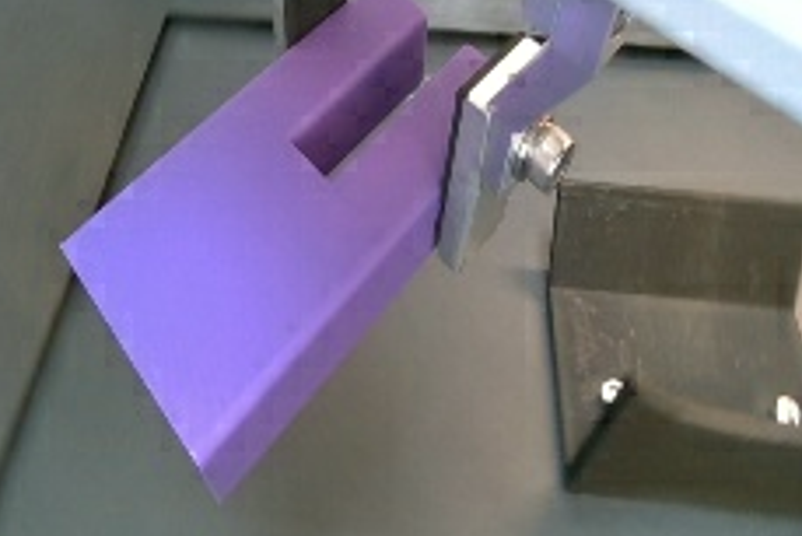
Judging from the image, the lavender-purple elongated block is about 0.106 m long.
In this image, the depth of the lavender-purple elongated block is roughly 0.124 m.
